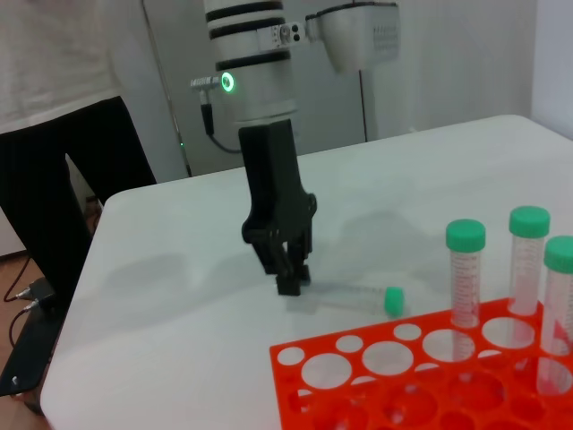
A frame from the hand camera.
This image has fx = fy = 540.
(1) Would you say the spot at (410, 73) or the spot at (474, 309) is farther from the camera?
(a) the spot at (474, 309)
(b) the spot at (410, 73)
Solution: (b) the spot at (410, 73)
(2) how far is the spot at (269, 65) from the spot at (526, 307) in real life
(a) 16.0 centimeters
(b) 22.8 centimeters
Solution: (b) 22.8 centimeters
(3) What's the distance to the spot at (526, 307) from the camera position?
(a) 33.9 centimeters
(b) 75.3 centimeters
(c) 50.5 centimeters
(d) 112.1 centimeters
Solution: (a) 33.9 centimeters
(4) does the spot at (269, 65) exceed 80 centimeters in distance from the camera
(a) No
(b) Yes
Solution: (a) No
